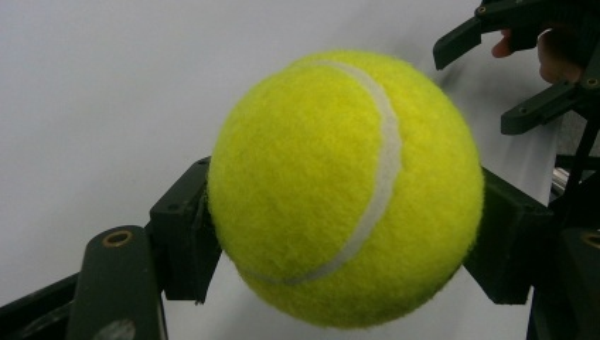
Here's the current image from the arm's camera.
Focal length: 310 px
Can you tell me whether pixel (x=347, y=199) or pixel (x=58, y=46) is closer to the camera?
pixel (x=347, y=199)
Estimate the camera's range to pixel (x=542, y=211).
70 millimeters
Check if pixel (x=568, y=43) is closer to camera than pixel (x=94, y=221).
no
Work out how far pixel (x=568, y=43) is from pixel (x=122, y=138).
324 millimeters
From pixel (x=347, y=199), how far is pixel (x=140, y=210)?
171 millimeters
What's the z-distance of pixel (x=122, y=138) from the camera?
196 millimeters
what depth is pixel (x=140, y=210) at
180 millimeters
